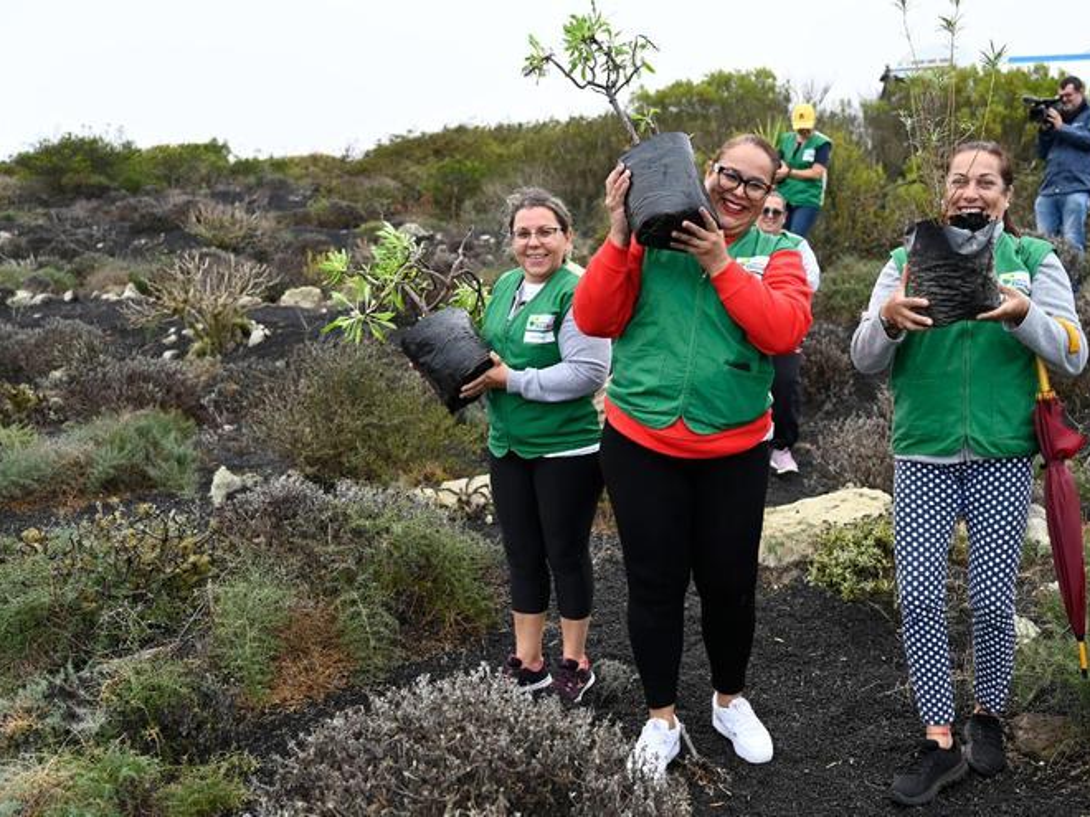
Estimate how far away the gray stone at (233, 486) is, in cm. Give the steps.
Edges: (212, 504), (260, 476)
Physical span ~ 31.6 cm
Apparent span = sqrt((260 - 212)**2 + (504 - 476)**2) = 56 px
Focal length ~ 1120 px
Depth = focal length * physical span / apparent span = 1120 * 31.6 / 56 = 632.0 cm
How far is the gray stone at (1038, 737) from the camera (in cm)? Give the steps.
Edges: (1012, 737), (1073, 737)
Physical span ~ 18.0 cm
Apparent span = 1073 - 1012 = 61 px
Depth = focal length * physical span / apparent span = 1120 * 18.0 / 61 = 330.5 cm
